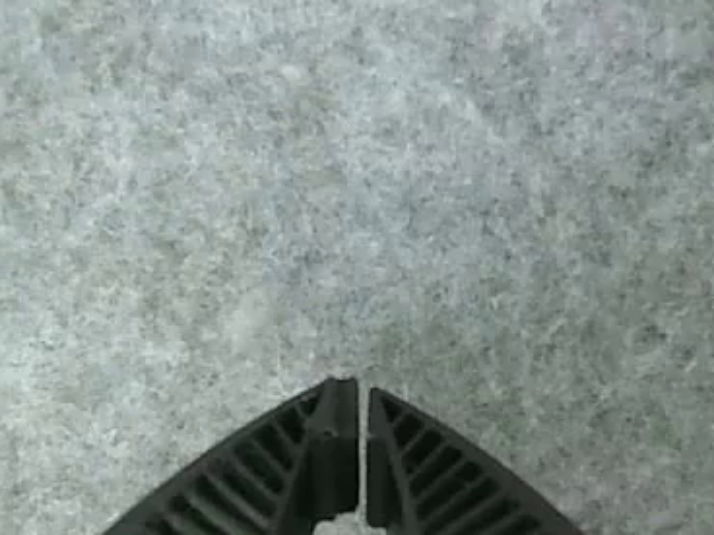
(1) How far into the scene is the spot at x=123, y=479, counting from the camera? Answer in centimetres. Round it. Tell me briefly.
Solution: Somewhere near 14cm.
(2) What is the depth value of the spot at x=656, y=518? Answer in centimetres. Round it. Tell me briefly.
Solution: Approximately 13cm.
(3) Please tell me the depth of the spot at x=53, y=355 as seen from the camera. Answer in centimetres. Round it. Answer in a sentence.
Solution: Its depth is about 15cm.
